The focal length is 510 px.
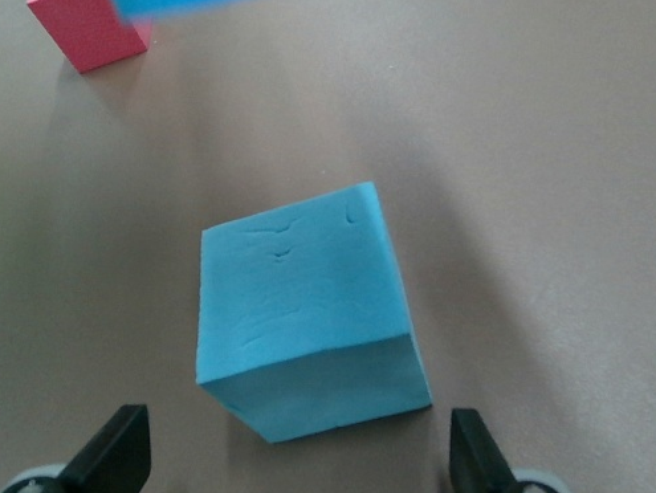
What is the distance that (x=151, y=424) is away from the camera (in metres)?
0.214

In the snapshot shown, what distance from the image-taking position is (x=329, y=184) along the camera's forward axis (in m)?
0.265

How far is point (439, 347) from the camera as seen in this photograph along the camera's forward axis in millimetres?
200

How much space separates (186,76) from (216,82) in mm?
31

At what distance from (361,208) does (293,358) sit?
5.5cm

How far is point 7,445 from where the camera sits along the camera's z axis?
0.226 m

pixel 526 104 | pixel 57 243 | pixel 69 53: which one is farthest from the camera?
pixel 69 53

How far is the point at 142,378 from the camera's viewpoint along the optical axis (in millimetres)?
228

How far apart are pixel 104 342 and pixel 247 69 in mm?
201

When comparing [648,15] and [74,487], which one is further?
[648,15]

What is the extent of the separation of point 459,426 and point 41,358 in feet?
0.677

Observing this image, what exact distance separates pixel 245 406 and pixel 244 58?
26.4 cm

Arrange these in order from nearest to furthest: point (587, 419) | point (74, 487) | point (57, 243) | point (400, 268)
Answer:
point (74, 487), point (587, 419), point (400, 268), point (57, 243)

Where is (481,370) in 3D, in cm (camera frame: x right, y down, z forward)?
(5.7, 4.6, 19.0)

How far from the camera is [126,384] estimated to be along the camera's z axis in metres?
0.228

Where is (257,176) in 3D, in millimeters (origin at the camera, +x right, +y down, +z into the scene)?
(-39, -38, 283)

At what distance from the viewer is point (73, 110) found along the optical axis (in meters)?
0.375

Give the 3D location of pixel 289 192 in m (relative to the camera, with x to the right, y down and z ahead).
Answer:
(-0.020, -0.028, 0.269)

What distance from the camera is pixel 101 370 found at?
23.6cm

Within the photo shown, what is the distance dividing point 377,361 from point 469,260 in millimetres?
84

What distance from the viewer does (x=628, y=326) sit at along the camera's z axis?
0.185 meters

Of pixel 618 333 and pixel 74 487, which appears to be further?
pixel 618 333
